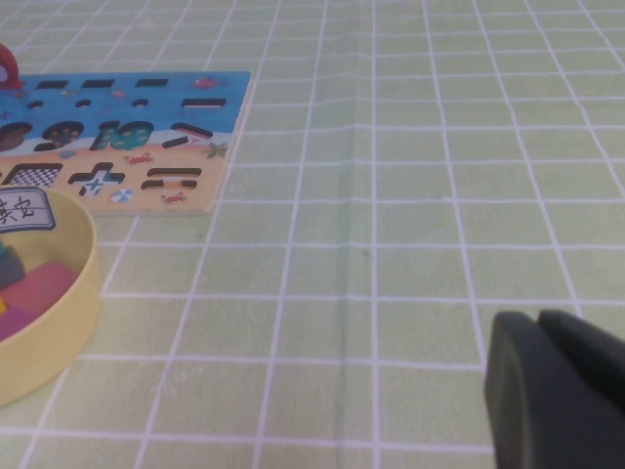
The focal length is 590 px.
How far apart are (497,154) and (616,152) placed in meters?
0.07

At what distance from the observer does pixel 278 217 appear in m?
0.36

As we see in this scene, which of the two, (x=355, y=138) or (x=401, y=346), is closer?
(x=401, y=346)

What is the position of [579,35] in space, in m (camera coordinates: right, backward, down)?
(0.230, -0.498, -0.172)

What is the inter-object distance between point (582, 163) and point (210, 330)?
0.814 feet

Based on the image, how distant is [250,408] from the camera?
26.0cm

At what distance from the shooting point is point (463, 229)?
334mm

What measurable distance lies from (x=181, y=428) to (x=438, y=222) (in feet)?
0.59

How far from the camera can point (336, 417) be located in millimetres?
251

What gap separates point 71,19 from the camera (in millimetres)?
638

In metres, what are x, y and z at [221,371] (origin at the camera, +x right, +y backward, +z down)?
(-0.039, -0.277, 0.061)

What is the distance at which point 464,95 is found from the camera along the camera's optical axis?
1.457 ft

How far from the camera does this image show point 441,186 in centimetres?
36.5

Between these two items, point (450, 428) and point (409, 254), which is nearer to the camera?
point (450, 428)

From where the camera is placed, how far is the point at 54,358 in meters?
0.28

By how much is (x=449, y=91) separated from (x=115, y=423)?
0.33 metres

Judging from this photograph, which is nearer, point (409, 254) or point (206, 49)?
point (409, 254)

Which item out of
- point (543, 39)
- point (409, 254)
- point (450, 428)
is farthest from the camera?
point (543, 39)

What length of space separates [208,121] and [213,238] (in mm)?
132

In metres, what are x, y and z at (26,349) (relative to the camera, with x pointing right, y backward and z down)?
(-0.121, -0.259, 0.047)

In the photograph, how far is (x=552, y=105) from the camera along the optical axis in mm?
422

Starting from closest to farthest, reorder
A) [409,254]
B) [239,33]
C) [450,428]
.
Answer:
1. [450,428]
2. [409,254]
3. [239,33]

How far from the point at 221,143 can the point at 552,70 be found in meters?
0.26
